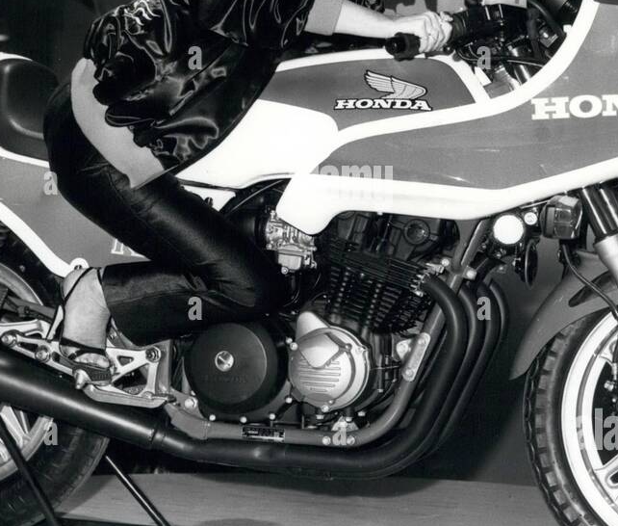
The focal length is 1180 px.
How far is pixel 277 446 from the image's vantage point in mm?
2470

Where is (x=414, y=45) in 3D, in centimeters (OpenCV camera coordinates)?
(20, -41, 223)

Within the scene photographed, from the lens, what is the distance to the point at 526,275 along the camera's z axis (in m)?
2.43

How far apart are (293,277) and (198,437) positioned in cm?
39

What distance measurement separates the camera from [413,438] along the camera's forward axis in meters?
2.38

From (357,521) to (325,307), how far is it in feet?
2.79

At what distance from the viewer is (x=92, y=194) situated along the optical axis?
252 cm

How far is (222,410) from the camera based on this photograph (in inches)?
99.4

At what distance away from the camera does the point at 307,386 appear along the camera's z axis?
2.43 m

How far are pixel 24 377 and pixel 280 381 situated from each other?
0.58 metres

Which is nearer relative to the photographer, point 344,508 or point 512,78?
point 512,78

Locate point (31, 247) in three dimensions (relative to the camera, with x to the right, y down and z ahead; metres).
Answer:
(-0.63, -0.04, 2.71)

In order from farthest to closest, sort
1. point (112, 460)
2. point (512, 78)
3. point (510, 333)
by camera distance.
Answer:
point (510, 333)
point (112, 460)
point (512, 78)

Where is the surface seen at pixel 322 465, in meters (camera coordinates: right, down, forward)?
(0.03, 0.41, 2.43)

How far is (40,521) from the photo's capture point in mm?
2913

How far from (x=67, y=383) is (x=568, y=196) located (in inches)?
45.7

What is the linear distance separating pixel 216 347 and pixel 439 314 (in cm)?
48

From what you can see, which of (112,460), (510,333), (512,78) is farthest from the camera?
(510,333)

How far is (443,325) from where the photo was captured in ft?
7.93

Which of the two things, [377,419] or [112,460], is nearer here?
[377,419]

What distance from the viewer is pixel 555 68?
228 centimetres

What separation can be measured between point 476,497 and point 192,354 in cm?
118

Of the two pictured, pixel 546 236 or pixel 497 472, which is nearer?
pixel 546 236
